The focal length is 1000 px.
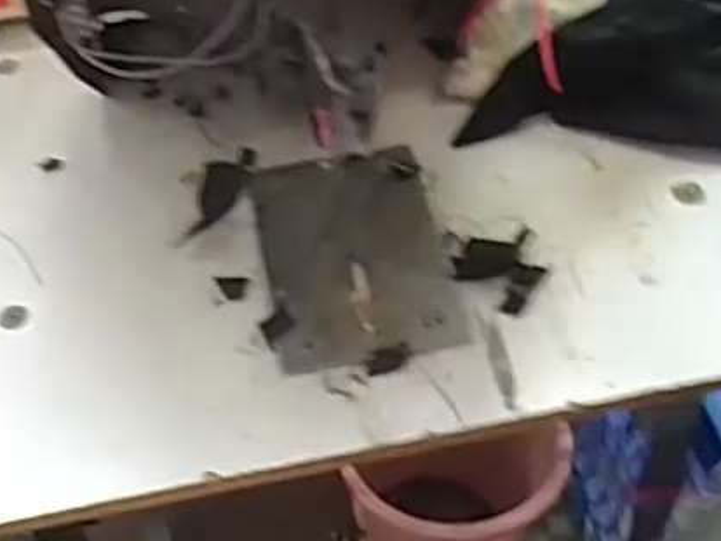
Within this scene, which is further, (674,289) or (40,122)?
(40,122)

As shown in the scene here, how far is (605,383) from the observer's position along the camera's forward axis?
18.53 inches

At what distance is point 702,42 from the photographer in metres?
0.538

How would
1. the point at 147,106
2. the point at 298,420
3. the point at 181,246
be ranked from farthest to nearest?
the point at 147,106
the point at 181,246
the point at 298,420

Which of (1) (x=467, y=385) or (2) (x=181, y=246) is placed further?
(2) (x=181, y=246)

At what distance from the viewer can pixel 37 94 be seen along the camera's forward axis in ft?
2.041

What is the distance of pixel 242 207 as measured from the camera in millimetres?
548

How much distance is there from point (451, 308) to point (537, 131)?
0.460 ft

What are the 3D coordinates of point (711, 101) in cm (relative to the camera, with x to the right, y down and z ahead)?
(18.6, -8.9, 55.0)

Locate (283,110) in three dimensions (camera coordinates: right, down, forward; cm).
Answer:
(-4.6, -9.2, 59.3)

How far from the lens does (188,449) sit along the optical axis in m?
0.464

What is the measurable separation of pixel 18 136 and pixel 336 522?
64.8 centimetres

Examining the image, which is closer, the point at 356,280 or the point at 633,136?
the point at 356,280

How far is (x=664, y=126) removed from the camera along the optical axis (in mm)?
566

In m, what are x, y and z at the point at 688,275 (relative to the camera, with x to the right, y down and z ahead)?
(0.162, 0.003, 0.504)

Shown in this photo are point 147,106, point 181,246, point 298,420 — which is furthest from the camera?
point 147,106

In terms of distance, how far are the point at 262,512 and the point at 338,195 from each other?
2.116 feet

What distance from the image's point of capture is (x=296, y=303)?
502mm

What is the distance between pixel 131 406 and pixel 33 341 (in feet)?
0.214

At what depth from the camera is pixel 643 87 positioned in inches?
22.07

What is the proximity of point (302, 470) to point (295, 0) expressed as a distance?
25.0cm

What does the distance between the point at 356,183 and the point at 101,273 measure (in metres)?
0.145

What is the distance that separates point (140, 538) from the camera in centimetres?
98.4
